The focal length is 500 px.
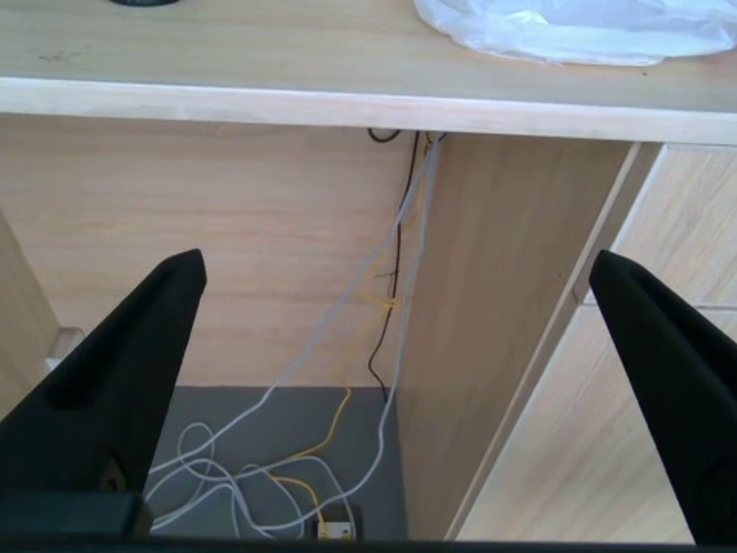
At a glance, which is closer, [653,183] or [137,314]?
[137,314]

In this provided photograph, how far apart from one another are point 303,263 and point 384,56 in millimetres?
726

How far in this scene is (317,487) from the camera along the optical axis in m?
1.102

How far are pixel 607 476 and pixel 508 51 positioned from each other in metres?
0.492

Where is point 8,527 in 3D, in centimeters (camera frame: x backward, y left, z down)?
(-6.1, 4.3, 3.0)

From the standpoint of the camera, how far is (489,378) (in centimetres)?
56.5

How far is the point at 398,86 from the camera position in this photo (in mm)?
262

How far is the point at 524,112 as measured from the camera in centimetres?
25.6

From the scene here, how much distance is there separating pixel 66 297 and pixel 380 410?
724 millimetres

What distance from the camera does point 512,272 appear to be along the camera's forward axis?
501 millimetres

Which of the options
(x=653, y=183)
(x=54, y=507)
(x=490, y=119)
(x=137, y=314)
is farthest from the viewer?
(x=653, y=183)

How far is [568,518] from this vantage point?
656 millimetres

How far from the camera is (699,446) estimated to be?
9.0cm

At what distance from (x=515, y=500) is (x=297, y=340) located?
0.653 metres

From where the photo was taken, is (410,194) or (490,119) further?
(410,194)

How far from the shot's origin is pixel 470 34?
0.984 feet

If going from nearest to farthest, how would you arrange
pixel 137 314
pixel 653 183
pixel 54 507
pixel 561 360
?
pixel 54 507 → pixel 137 314 → pixel 653 183 → pixel 561 360

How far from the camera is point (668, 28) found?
28.9 centimetres

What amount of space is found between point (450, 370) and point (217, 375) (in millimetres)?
706

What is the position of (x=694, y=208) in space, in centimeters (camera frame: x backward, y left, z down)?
(-31.1, -20.1, -4.2)

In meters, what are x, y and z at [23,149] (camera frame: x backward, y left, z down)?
(-0.813, 0.551, -0.203)

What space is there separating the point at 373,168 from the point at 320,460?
665 mm

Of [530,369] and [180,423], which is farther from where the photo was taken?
[180,423]
